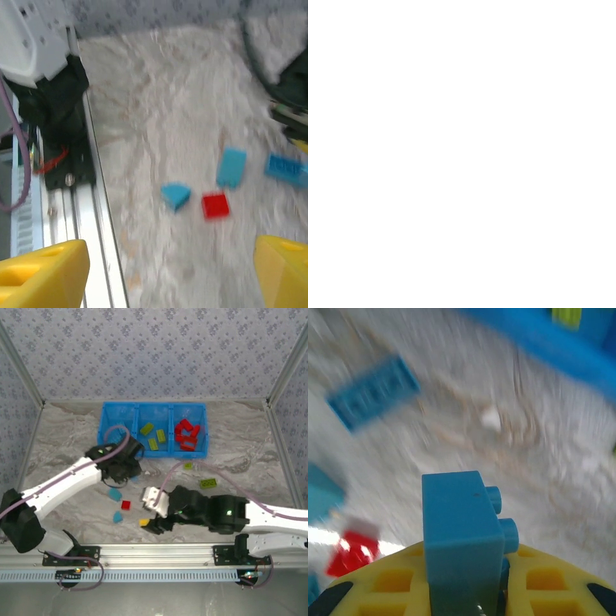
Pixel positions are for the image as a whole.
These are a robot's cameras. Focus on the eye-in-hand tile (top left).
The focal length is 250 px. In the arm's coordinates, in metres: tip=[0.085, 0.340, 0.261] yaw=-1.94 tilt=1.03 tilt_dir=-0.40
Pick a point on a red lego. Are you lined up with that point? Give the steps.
Red lego: pixel (215, 205)
Going straight down, the gripper lands at: (162, 297)
Error right in the image ≈ 0.074 m
Error up in the image ≈ 0.109 m
Image right, in the arm's axes = (cos(yaw), sin(yaw)) = (cos(-1.94), sin(-1.94)) = (-0.361, -0.933)
Image up, in the arm's axes = (-sin(yaw), cos(yaw)) = (0.933, -0.361)
Move = error right × image right + error up × image up = 0.074 × (-0.361, -0.933) + 0.109 × (0.933, -0.361) = (0.075, -0.108) m
New position = tip + move = (0.085, 0.340) + (0.075, -0.108) = (0.160, 0.232) m
Length of the move = √(0.075² + (-0.108)²) = 0.131 m
Lined up (within 0.02 m)? 0.131 ≥ 0.02, so no
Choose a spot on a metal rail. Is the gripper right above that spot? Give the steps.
Metal rail: pixel (78, 212)
Going straight down, the gripper lands at: (162, 297)
Error right in the image ≈ -0.117 m
Error up in the image ≈ 0.105 m
Image right, in the arm's axes = (cos(yaw), sin(yaw)) = (cos(-1.94), sin(-1.94)) = (-0.361, -0.933)
Image up, in the arm's axes = (-sin(yaw), cos(yaw)) = (0.933, -0.361)
Move = error right × image right + error up × image up = -0.117 × (-0.361, -0.933) + 0.105 × (0.933, -0.361) = (0.140, 0.071) m
New position = tip + move = (0.085, 0.340) + (0.140, 0.071) = (0.225, 0.411) m
Length of the move = √(0.140² + 0.071²) = 0.157 m
Lined up (within 0.02 m)? 0.157 ≥ 0.02, so no
